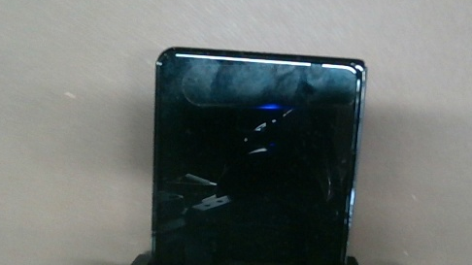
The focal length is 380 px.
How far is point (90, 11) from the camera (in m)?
0.136
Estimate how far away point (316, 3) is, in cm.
13.4
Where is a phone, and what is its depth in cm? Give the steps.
Location: (257, 130)
Opposite edges: (154, 206), (351, 212)
Size in pixels = sqrt((351 - 154)**2 + (212 - 206)**2) = 197 px
Real size ~ 6.9 cm
Distance from the camera = focal length * real size / size in pixels = 380 * 6.9 / 197 = 13.3 cm
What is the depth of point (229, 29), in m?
0.136
